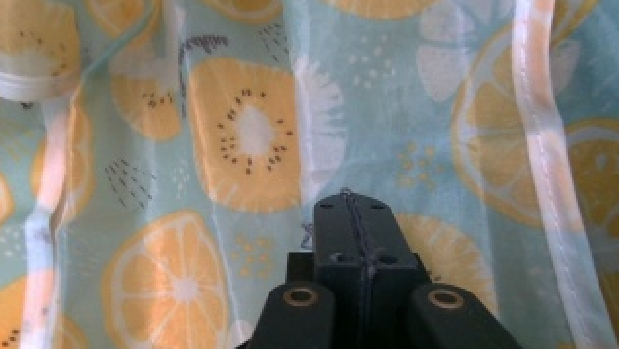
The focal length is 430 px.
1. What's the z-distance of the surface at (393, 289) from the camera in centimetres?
7.4 cm.
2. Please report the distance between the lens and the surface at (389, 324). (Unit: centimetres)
7.6 cm.
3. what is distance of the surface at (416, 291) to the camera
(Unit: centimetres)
7.0 cm.
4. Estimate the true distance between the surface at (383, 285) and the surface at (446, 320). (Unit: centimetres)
1.4 cm.
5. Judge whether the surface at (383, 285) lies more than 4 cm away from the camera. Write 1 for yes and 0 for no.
1
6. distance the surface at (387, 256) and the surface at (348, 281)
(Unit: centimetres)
0.9 cm.
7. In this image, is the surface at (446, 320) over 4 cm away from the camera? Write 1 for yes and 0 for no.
1
